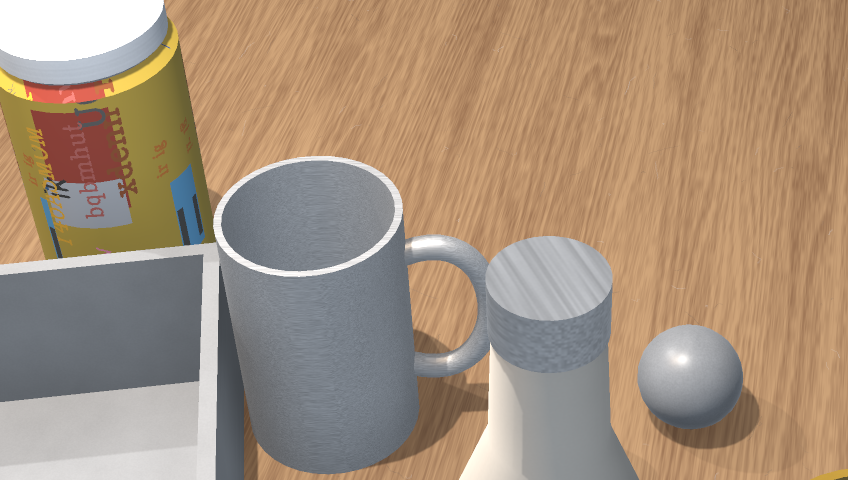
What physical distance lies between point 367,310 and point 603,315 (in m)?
0.224

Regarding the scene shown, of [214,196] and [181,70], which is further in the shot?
[214,196]

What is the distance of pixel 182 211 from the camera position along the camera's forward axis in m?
0.651

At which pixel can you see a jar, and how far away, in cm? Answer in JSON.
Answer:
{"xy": [102, 126], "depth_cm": 60.2}

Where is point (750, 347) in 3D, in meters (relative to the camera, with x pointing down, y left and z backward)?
(0.047, -0.143, -0.655)

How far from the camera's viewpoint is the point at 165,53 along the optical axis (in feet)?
2.009

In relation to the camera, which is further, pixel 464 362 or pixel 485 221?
pixel 485 221

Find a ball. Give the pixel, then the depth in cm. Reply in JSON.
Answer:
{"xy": [690, 377], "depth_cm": 59.2}

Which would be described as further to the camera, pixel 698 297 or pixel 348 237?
pixel 698 297

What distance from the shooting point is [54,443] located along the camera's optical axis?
0.630 m

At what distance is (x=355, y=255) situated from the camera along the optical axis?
0.624 meters

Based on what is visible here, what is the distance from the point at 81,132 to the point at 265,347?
0.388 ft

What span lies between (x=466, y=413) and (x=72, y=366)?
170 millimetres

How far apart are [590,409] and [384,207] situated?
240 mm

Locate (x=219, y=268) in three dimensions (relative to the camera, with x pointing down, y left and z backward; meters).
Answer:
(0.011, 0.082, -0.601)

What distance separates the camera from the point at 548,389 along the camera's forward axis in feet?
1.168

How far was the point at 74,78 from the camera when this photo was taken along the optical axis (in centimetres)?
58.9

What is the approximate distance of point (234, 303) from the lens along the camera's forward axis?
573 mm

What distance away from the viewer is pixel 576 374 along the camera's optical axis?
0.355 metres
